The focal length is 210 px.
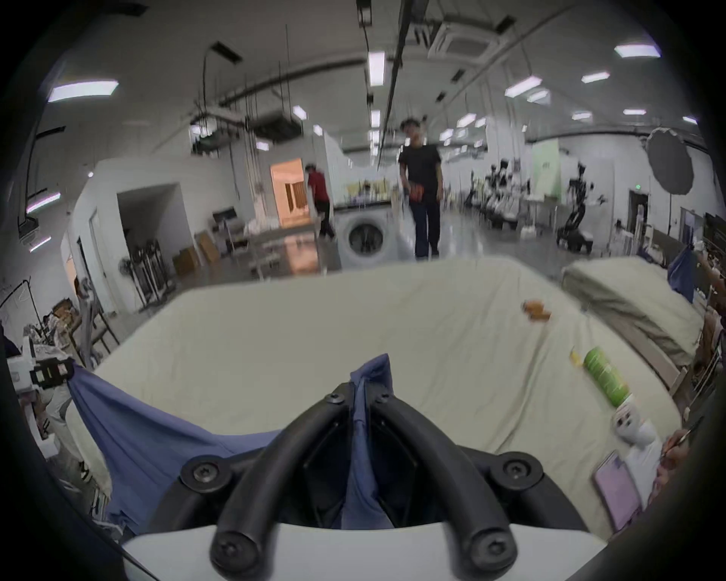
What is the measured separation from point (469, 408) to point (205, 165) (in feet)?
24.354

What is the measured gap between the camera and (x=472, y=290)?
2.325 feet

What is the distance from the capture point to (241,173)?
5.422m

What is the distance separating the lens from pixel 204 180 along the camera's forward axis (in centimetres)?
449.9

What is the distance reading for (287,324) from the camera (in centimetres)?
67.0

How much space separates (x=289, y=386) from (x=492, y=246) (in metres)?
3.595

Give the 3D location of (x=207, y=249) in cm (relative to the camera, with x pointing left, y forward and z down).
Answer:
(414.4, 469.6, -109.9)

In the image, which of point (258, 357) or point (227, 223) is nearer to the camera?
point (258, 357)

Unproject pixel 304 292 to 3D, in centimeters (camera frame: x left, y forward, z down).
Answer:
(24.4, 87.0, 0.8)

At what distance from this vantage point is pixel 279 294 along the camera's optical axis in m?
0.898

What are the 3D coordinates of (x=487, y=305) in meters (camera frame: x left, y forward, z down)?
(-0.394, 0.613, 0.044)

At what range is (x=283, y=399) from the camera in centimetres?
40.4

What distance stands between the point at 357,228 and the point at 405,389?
193.3 centimetres

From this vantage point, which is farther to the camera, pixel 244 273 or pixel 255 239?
pixel 244 273

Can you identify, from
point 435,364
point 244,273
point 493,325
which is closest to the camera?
point 435,364

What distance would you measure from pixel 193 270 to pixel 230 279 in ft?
7.952

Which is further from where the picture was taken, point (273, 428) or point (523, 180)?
point (523, 180)

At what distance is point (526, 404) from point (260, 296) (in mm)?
1006

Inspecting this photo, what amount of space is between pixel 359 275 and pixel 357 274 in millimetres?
11

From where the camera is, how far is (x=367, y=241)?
87.42 inches

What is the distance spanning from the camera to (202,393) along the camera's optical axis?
1.337 feet

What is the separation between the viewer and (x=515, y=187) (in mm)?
3599

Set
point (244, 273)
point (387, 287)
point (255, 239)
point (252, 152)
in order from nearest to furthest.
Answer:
point (387, 287) < point (255, 239) < point (244, 273) < point (252, 152)
